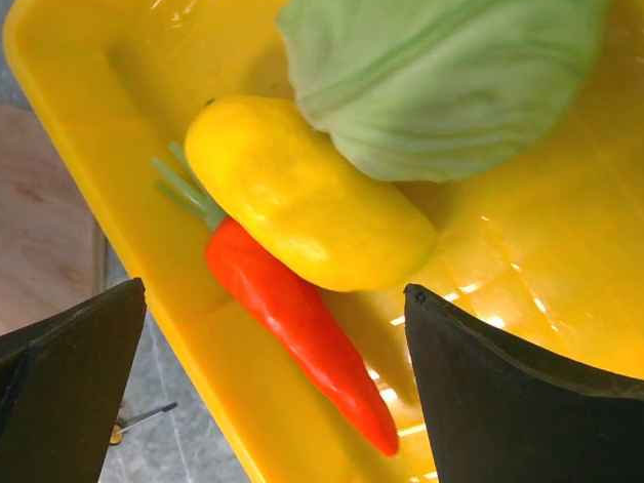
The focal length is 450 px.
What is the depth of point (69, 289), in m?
0.338
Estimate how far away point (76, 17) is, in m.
0.228
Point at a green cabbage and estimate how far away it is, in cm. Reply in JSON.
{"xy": [440, 72], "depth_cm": 12.0}
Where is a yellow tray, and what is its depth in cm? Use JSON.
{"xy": [563, 298], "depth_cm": 19.2}
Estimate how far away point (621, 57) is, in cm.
16.2
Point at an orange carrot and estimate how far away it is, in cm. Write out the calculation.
Pixel: (296, 318)
Endpoints: (152, 160), (390, 417)
Size in pixels = sqrt((390 - 152)**2 + (417 - 160)**2) = 350 px
Real size ~ 17.7 cm
Distance = focal length * real size / size in pixels = 450 * 17.7 / 350 = 22.8 cm
